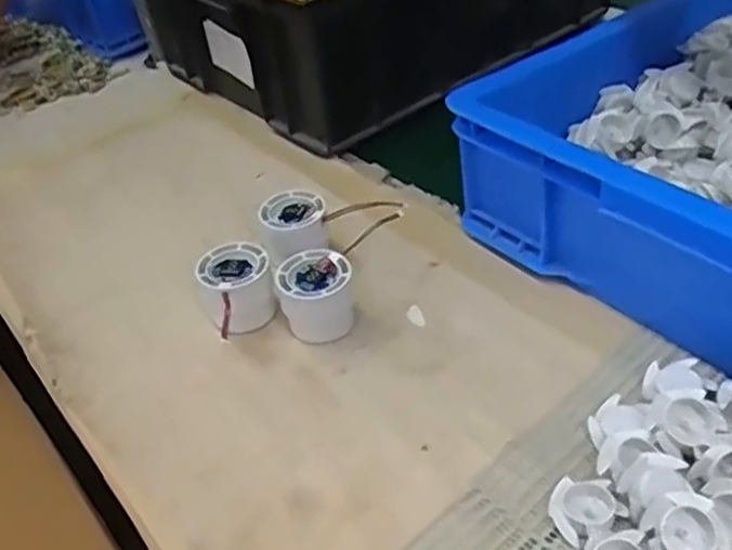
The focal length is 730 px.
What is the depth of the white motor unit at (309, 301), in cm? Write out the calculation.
Edge pixels: (314, 249), (314, 344)
Real span ≈ 7.0 cm
Span in the image = 344 - 249 = 95 px
Depth = focal length · real span / span in the image = 730 · 7.0 / 95 = 53.8 cm
